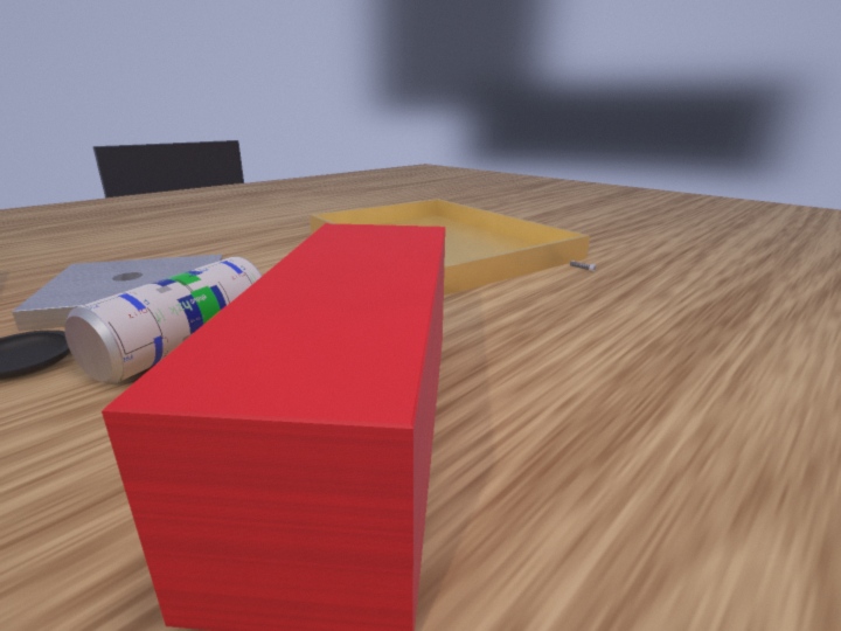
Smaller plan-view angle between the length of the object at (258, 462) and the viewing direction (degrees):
5
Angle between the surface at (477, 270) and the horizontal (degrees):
90
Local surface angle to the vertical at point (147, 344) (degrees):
0
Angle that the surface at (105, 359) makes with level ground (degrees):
90
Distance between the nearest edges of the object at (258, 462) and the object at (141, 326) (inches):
2.5
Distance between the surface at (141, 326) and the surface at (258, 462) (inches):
8.7
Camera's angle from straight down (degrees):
67
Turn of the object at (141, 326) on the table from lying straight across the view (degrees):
63
